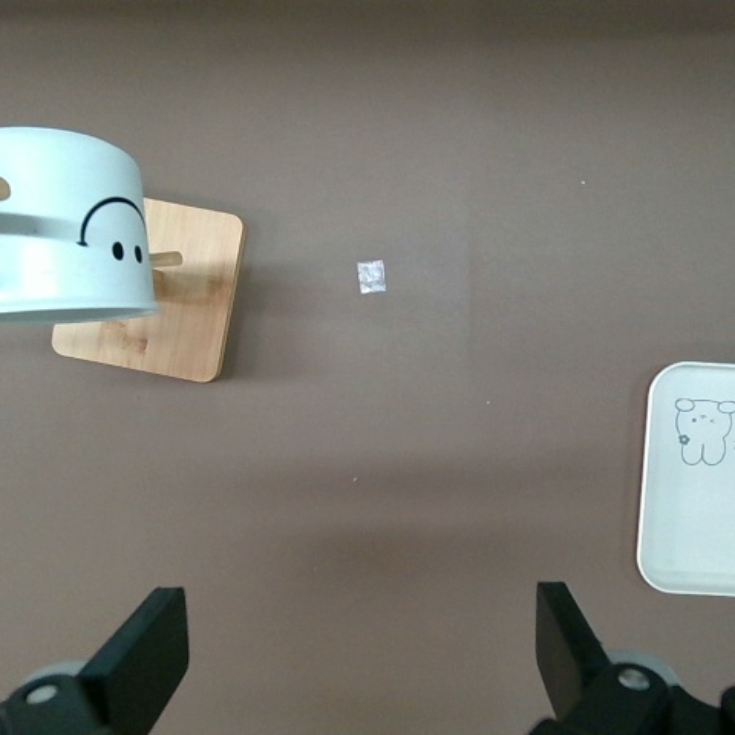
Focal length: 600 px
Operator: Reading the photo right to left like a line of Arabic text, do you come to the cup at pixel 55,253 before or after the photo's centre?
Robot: after
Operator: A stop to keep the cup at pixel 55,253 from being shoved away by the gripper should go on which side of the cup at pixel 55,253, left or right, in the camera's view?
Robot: left
